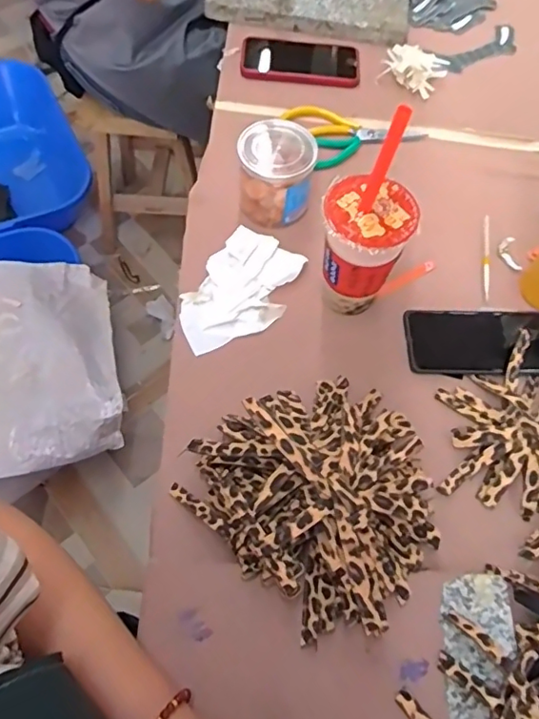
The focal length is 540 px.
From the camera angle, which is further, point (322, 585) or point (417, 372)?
point (417, 372)

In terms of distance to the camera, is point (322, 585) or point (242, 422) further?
point (242, 422)

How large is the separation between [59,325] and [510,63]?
89.4 cm

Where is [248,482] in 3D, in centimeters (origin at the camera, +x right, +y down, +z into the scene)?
(-1.9, 10.8, 47.8)

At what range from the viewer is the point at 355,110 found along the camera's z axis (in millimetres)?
760

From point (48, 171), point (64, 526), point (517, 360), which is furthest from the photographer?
point (48, 171)

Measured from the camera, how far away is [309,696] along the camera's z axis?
1.334ft

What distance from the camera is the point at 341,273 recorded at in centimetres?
52.9

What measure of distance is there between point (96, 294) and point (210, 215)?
1.843ft

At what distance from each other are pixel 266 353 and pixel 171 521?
0.644 feet

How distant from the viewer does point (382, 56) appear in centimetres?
77.5

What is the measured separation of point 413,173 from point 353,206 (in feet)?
0.786

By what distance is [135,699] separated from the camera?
0.351m

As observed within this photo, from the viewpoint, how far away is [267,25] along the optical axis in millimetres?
802

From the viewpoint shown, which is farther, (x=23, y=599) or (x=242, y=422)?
(x=242, y=422)

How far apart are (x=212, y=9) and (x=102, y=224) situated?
0.761 m

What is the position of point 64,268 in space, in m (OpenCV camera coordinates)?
(-0.431, -0.191, 1.144)

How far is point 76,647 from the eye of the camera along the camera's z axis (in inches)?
14.26

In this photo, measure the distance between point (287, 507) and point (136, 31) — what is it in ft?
2.754

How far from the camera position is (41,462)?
37.76 inches

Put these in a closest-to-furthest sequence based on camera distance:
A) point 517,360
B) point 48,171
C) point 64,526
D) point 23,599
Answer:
point 23,599, point 517,360, point 64,526, point 48,171

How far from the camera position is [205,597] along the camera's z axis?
436mm

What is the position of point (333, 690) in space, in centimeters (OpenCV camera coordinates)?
(4.9, 25.1, 41.3)
